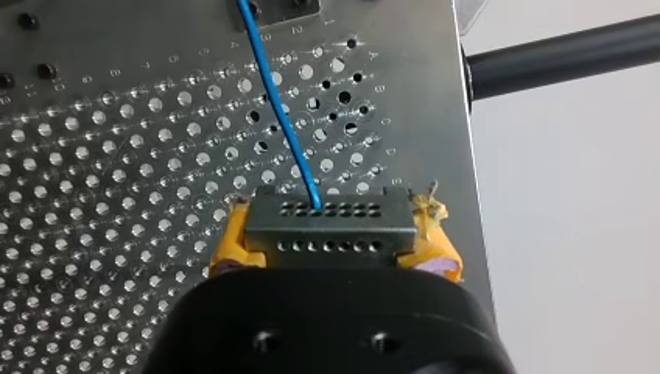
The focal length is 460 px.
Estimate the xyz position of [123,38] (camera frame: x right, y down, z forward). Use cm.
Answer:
(-12.8, -9.6, 29.2)

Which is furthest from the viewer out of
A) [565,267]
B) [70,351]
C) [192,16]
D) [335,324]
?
[70,351]

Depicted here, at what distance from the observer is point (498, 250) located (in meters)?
0.34

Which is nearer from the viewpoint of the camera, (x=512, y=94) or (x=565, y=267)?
(x=512, y=94)

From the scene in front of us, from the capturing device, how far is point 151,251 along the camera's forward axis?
1.094 feet

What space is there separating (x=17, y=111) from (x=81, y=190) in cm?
6.5

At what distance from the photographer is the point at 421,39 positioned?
27.8 centimetres

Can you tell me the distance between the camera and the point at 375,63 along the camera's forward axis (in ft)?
0.93

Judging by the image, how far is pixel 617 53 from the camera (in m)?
0.30

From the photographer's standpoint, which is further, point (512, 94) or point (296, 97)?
point (512, 94)

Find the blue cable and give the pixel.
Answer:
[276,109]

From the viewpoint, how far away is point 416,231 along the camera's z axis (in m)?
0.12

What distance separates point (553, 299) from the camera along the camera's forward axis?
0.35 m

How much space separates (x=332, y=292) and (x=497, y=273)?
0.29 metres

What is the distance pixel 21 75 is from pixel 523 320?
392 millimetres

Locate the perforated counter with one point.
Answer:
(117, 195)

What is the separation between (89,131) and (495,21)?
278 mm

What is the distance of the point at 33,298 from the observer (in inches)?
13.90

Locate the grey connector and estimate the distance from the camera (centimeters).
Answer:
(330, 220), 11.8 centimeters

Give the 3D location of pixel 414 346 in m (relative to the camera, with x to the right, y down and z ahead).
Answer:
(0.013, 0.023, 0.071)
